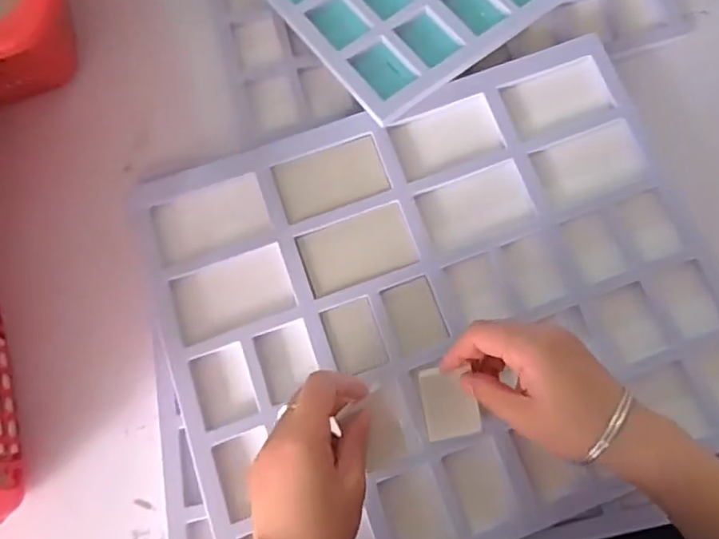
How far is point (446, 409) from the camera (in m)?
0.432
